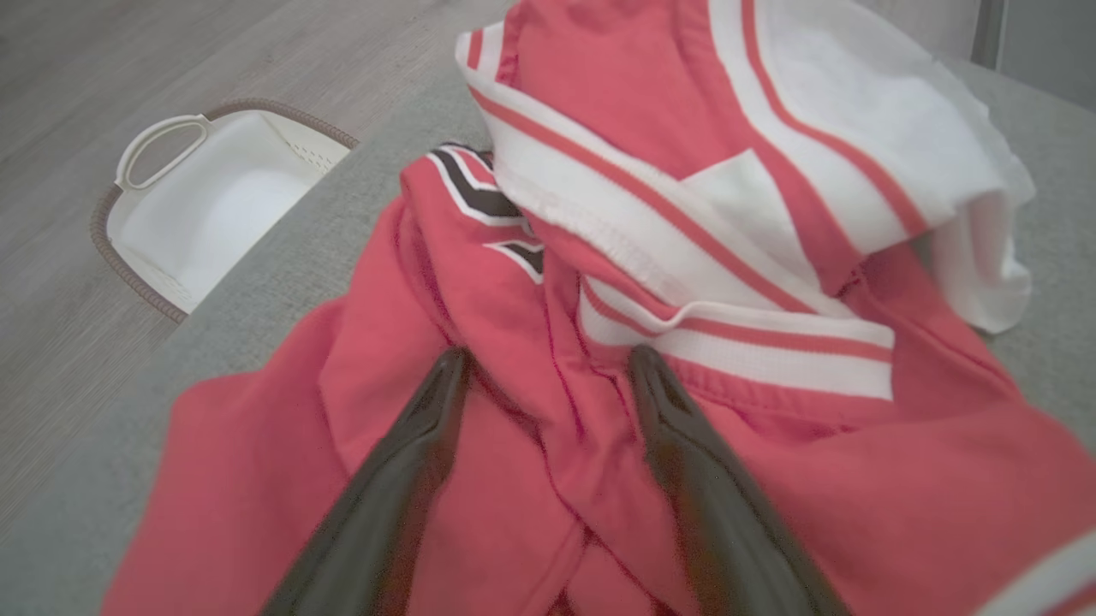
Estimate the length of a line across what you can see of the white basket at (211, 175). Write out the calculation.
Physical size ≈ 22.0 cm
Endpoints: (126, 262), (273, 113)
Size in pixels = √((273 − 126)² + (262 − 113)²) = 209 px
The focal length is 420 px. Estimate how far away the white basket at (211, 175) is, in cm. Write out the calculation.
Distance = focal length × physical size / size in pixels = 420 × 22.0 / 209 = 44.2 cm
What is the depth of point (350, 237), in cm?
15.0
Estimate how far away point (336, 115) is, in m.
0.691
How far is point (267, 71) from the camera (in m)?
0.730
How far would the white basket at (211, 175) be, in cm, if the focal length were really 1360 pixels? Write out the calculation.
Distance = focal length × physical size / size in pixels = 1360 × 22.0 / 209 = 143.2 cm
